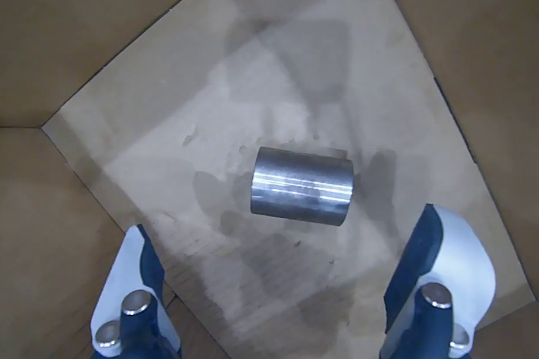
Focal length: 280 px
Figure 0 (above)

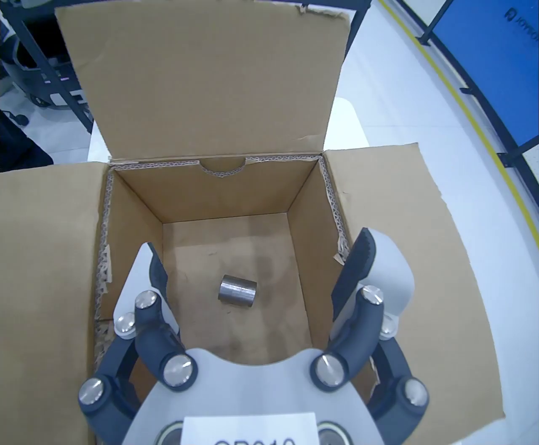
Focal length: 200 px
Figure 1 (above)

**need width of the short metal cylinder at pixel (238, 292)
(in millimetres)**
51 millimeters

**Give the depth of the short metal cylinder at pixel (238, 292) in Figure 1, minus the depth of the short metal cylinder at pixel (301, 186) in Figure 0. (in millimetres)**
157 millimeters

